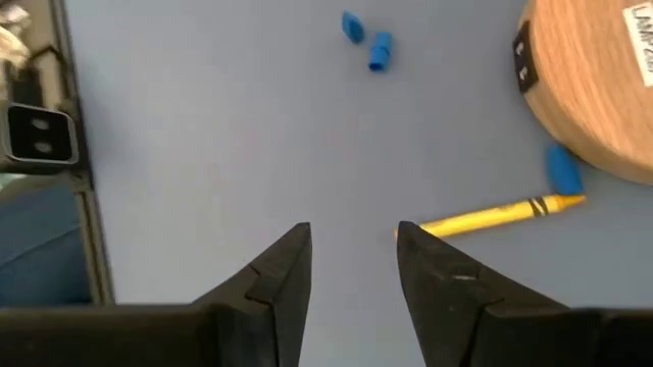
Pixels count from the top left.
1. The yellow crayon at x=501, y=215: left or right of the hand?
right
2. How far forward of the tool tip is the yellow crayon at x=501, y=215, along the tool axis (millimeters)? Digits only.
57
